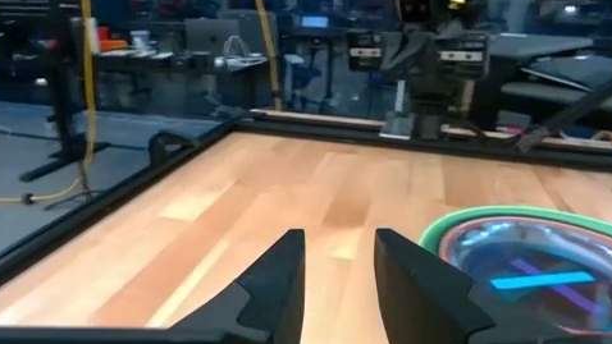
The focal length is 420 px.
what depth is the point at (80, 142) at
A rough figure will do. 10 feet
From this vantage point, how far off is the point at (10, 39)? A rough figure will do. 7 feet
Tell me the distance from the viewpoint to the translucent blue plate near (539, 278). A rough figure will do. 1 foot
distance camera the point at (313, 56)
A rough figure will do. 11 feet
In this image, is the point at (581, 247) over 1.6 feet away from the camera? nope
